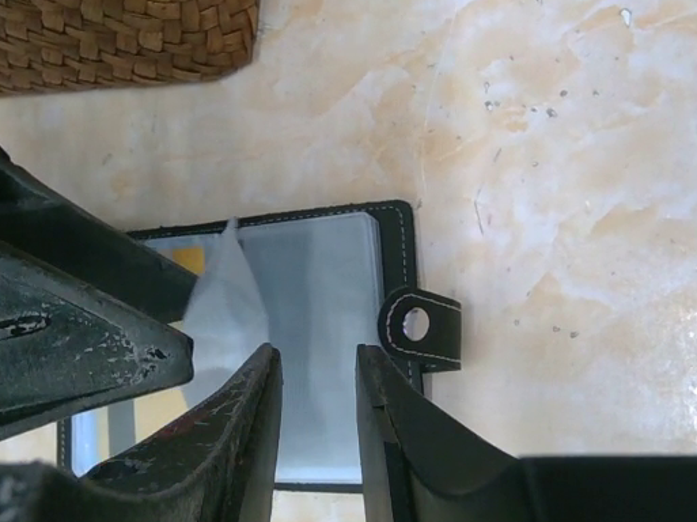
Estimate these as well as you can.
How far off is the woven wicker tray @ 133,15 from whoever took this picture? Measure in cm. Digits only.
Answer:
19.6
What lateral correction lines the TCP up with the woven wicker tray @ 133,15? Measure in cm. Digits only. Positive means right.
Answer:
-6.4
